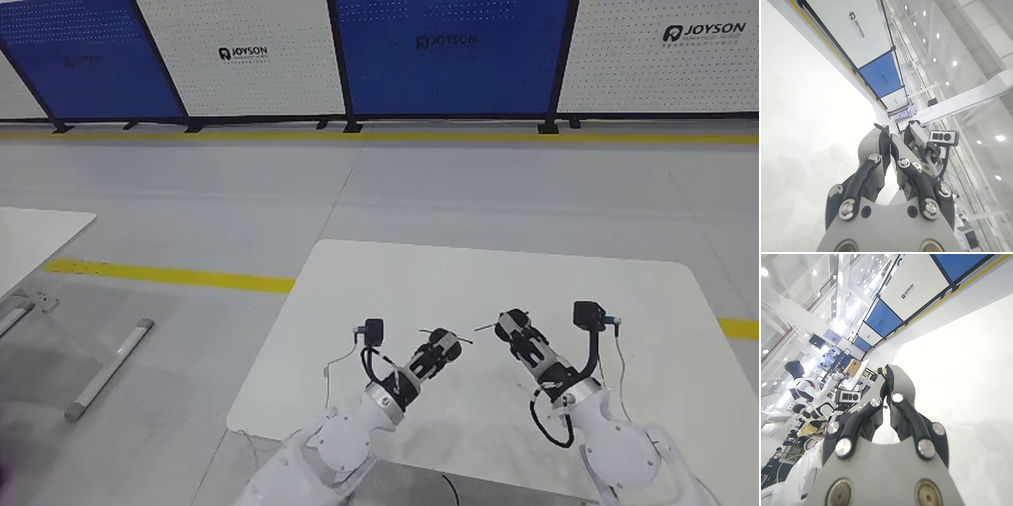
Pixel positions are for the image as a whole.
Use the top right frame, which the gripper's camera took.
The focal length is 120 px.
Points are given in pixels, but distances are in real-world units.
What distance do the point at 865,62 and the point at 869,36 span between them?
1.557 ft

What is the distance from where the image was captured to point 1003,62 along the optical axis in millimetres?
2851

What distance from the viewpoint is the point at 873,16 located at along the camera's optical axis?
170.7 centimetres

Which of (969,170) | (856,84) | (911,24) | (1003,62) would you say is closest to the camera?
(856,84)

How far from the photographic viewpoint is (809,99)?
276mm

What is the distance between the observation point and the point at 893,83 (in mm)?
3070

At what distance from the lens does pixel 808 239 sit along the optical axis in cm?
15.1

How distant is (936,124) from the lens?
5.365 metres

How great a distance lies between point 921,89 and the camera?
5.537 meters

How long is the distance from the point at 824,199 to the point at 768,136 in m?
0.144

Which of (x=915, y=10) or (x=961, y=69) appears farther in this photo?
(x=915, y=10)

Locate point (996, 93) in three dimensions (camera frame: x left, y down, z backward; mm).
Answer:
(-2920, -862, -2857)

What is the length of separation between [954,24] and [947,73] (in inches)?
63.74

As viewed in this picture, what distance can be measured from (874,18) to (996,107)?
4.198 metres

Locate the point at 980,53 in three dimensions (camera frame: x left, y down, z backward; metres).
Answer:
(-2.928, -2.255, -3.447)

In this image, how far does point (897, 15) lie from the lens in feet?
20.400

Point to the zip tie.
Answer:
[880,126]

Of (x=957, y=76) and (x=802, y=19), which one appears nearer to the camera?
(x=802, y=19)
